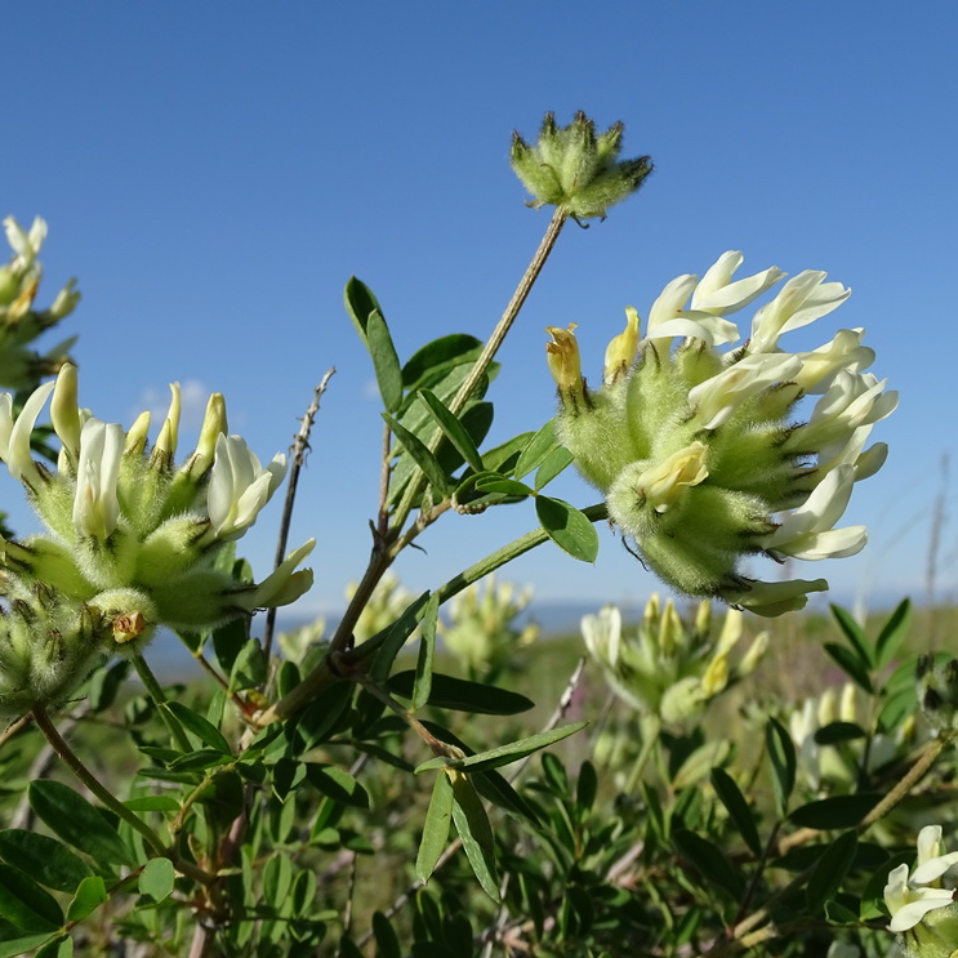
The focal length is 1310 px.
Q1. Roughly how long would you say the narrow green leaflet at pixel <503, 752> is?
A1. 1.7 cm.

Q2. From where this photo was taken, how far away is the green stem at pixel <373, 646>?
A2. The green stem at pixel <373, 646> sits about 14.8 cm away.

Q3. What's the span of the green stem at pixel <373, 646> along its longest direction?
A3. My estimate is 4.6 cm.

